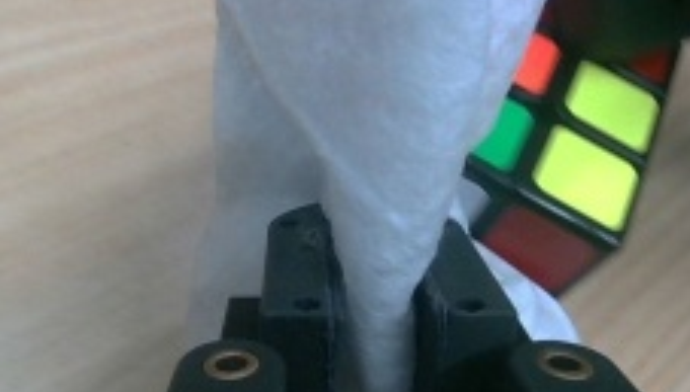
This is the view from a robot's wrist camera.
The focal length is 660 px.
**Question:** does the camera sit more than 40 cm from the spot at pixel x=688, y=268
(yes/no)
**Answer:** No

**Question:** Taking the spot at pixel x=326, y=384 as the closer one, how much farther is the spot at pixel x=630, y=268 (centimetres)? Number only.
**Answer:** 9.6

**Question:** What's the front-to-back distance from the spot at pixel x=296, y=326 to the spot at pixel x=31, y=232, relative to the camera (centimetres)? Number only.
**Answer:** 6.3

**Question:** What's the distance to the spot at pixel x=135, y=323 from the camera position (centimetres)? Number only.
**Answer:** 13.0

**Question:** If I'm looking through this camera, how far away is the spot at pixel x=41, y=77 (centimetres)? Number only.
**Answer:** 15.8

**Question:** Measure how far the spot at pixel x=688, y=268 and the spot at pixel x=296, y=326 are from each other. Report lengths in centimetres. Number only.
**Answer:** 13.9

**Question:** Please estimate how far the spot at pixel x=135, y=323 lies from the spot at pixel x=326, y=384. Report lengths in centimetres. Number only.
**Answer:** 7.0

